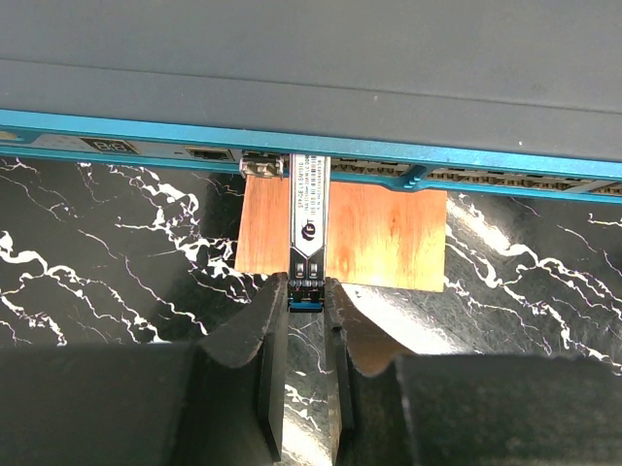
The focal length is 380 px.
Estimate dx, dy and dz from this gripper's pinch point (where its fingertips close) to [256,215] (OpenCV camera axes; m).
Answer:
(-0.058, -0.042, 0.255)

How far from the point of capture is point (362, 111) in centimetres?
11.5

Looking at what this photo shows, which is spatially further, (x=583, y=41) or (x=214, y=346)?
(x=583, y=41)

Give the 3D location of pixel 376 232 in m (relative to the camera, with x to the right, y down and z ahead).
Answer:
(0.069, -0.004, 0.408)

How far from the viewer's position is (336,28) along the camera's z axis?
117 mm

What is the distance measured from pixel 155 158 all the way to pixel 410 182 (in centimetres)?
9.9

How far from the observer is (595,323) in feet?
1.37

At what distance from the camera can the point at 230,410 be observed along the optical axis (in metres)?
0.05

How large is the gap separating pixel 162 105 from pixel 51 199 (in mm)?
380

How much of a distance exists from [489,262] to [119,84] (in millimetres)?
409

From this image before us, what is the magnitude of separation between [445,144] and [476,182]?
41mm

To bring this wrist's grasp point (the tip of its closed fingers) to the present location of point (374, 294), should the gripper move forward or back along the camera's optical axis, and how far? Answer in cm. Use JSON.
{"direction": "forward", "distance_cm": 25.9}

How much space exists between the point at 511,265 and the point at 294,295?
1.214 feet

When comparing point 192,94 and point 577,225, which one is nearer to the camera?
point 192,94

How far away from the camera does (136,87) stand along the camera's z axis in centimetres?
11.3

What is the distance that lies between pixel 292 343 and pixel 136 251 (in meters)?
0.19

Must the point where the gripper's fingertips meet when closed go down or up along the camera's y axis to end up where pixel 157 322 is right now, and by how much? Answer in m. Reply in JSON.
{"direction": "down", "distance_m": 0.071}

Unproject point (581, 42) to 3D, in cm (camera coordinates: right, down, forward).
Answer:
(8.7, -6.3, 12.1)

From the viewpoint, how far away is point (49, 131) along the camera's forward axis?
0.11 meters

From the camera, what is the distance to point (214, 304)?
1.308 ft

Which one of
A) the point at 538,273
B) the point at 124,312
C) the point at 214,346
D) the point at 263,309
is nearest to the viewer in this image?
the point at 214,346

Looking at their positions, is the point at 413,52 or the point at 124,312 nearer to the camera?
the point at 413,52

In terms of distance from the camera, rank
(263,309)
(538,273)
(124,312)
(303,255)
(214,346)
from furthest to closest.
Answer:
(538,273)
(124,312)
(303,255)
(263,309)
(214,346)

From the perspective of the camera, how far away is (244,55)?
0.378ft

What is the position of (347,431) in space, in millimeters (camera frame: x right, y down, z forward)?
(6, 32, 62)

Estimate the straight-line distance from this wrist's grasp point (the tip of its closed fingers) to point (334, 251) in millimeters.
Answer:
254

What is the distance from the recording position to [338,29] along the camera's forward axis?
117mm
